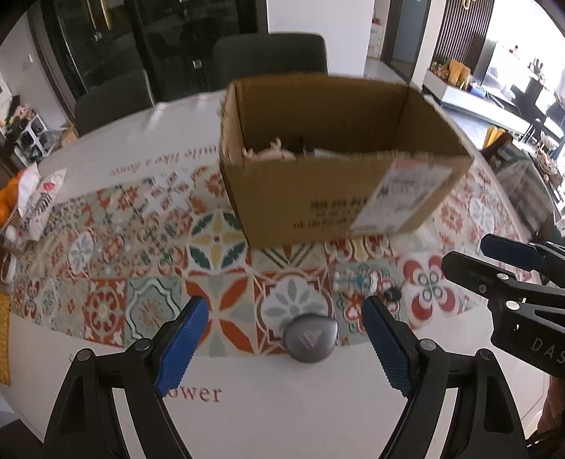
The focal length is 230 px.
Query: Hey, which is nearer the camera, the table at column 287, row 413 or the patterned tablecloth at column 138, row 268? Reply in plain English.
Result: That's the table.
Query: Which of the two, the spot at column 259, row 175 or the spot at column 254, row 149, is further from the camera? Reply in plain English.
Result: I think the spot at column 254, row 149.
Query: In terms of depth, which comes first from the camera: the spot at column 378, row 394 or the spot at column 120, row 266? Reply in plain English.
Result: The spot at column 378, row 394, by the look of it.
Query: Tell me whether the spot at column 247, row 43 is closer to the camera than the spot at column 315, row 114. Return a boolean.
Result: false
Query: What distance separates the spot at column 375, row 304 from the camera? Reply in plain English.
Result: The spot at column 375, row 304 sits about 9.9 cm away.
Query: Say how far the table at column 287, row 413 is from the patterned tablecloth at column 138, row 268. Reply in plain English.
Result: That's roughly 26.9 cm.
